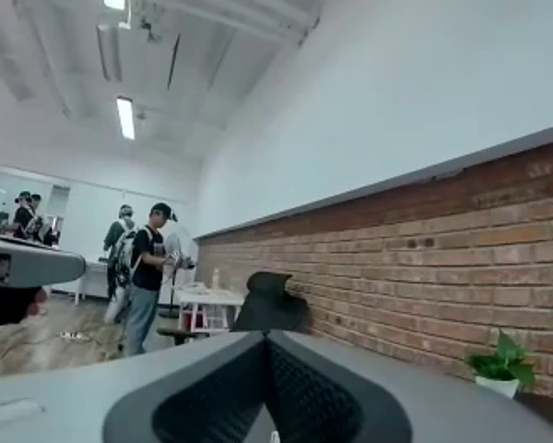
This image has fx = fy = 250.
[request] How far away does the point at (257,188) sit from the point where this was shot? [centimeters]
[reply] 202.2 cm
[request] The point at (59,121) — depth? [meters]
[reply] 3.611 m
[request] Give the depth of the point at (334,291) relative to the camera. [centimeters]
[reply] 123.2 cm
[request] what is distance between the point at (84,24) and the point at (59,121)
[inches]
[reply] 100.6 in
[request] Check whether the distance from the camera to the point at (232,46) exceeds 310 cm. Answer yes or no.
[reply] No
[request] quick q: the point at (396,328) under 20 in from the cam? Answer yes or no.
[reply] No
